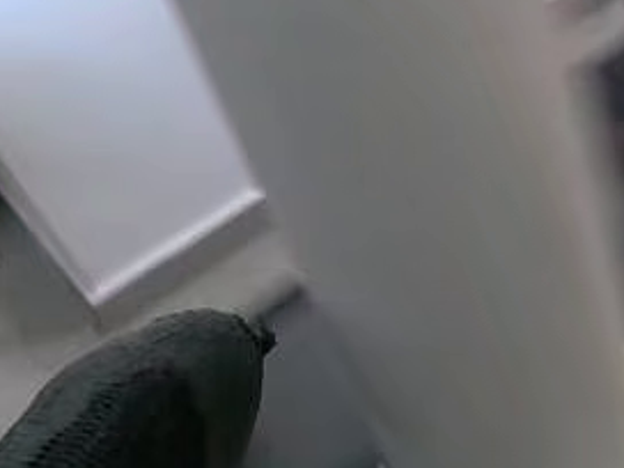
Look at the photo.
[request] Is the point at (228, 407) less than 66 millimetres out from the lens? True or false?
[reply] False.
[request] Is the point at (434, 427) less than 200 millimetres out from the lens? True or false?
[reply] True.
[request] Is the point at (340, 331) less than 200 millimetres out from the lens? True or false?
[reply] True.
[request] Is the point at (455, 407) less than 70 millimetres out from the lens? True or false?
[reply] False.
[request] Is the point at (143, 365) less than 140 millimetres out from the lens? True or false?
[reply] True.
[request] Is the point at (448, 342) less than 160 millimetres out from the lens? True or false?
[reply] True.
